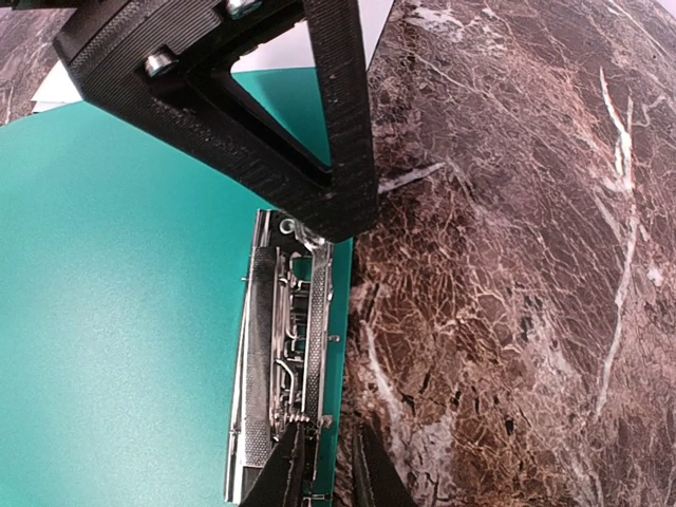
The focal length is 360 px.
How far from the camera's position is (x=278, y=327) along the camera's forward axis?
0.353 ft

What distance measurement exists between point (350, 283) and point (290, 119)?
0.070 metres

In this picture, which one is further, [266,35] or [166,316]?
[166,316]

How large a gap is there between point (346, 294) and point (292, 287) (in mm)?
17

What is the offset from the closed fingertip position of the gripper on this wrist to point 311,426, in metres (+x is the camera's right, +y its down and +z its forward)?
(-0.005, -0.003, 0.003)

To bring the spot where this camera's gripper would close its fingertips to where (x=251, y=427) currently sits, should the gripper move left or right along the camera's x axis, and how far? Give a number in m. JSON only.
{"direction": "left", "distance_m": 0.023}

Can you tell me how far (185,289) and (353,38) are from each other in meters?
0.094

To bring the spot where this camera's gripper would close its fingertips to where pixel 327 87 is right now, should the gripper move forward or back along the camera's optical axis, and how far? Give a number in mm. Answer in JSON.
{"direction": "back", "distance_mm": 22}

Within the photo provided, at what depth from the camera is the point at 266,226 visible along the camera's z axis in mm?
119

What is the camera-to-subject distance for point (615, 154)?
0.395 ft

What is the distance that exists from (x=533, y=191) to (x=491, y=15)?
0.370 ft

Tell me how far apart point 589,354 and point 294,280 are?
10.4 centimetres

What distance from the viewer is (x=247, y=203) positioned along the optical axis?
12.5 cm

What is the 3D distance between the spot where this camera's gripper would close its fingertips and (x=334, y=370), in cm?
2.1

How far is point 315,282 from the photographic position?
0.110m

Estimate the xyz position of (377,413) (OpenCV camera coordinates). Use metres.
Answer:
(0.015, 0.048, 0.101)

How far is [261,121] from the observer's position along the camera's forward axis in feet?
0.322

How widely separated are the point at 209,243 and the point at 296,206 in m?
0.046

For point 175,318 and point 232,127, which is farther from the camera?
point 175,318

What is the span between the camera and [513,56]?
14.2 cm

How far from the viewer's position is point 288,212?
0.092 metres

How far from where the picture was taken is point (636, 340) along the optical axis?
0.096 metres

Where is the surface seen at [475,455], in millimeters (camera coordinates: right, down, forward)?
(45, 62, 93)

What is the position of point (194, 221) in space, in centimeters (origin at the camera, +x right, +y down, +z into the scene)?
(-4.9, -1.2, 12.5)
